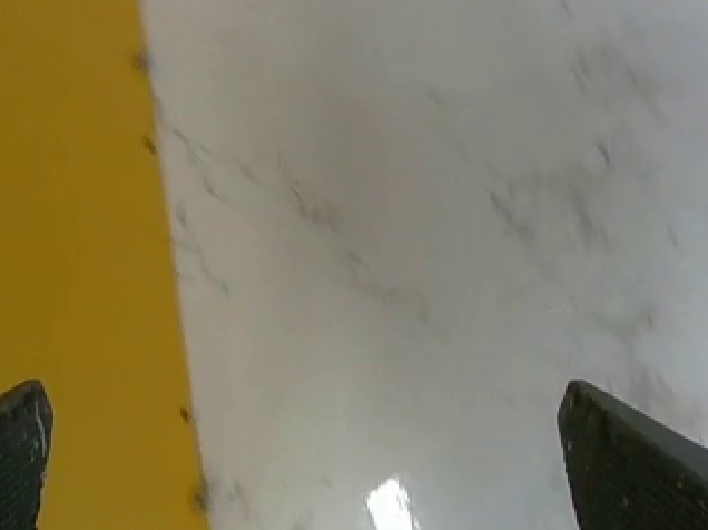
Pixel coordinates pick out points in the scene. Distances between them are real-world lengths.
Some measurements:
What's the length of the vector from pixel (12, 442) to pixel (531, 488)?
18.9cm
Compute the depth of pixel (417, 219) in camera coordinates.
29.0cm
Let me know how far beyond pixel (697, 517) pixel (706, 188) sits along the viewing direction.
16.1cm
With pixel (12, 442) as zero, what's the depth of pixel (519, 128)?
15.0cm
distance pixel (417, 219) and pixel (579, 7)
8.2cm
